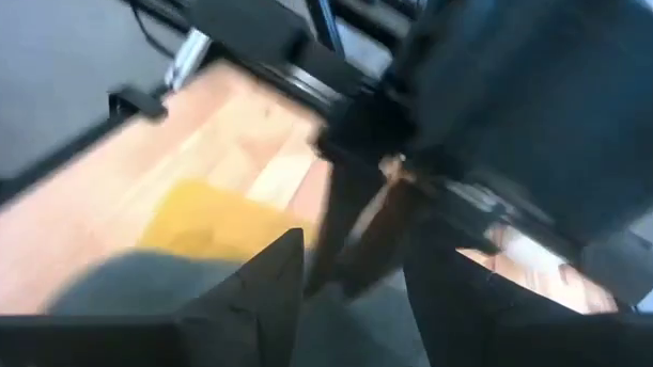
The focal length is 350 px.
Operator: So how far is the point at (268, 234) from the hat at (135, 284) in centimetres?
Robot: 13.1 cm
Operator: Check which of the hat at (135, 284) and the point at (226, 40) is farther from the camera.
Robot: the hat at (135, 284)
Operator: Checking: how far is the point at (170, 248) from my camera right now in centimetres?
Robot: 31.2 cm
Operator: Which is closer: the point at (133, 358), the point at (268, 234)?
Robot: the point at (133, 358)
Operator: Distance of the point at (354, 195) from the lens in centimetres?
Robot: 13.5 cm
Operator: Is the point at (368, 14) at less than 160 cm from the camera?
Robot: yes
